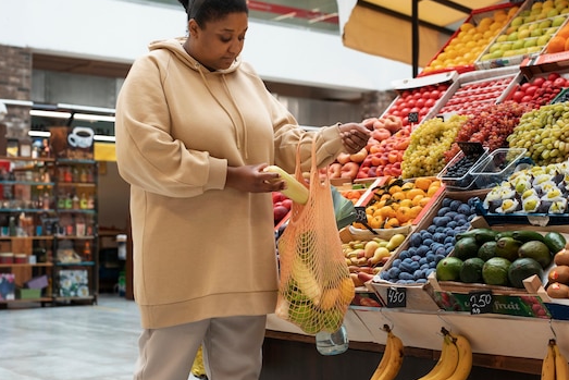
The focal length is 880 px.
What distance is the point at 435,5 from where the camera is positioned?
8689 mm

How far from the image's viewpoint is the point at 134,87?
2.52 m

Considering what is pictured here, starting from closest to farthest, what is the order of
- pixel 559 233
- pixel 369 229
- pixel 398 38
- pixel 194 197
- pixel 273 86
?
pixel 194 197
pixel 559 233
pixel 369 229
pixel 398 38
pixel 273 86

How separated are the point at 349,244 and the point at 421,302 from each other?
2.54 feet

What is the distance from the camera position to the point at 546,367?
107 inches

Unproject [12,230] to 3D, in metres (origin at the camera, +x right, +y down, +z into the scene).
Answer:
(-3.80, 0.56, 12.29)

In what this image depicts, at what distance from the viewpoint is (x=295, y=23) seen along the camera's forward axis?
54.8ft

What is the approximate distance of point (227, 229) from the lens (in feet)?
8.48

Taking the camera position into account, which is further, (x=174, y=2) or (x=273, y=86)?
(x=273, y=86)

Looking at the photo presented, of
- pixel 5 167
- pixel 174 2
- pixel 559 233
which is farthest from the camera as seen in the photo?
pixel 174 2

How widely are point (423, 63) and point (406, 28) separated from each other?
36.4 inches

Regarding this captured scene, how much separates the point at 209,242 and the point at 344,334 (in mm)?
710

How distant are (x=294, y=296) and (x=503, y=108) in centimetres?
200

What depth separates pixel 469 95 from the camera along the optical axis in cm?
534

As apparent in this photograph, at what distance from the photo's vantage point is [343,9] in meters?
7.85

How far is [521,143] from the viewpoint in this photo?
381cm

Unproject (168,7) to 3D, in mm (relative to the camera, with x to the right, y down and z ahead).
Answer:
(-1996, -3133, 15108)

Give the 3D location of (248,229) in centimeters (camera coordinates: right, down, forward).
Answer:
(-11, 12, 261)

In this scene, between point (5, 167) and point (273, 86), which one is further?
point (273, 86)

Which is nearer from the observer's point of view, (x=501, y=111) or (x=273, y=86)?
(x=501, y=111)

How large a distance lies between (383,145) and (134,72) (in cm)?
260

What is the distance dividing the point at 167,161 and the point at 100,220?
57.3ft

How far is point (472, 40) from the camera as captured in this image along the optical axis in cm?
637
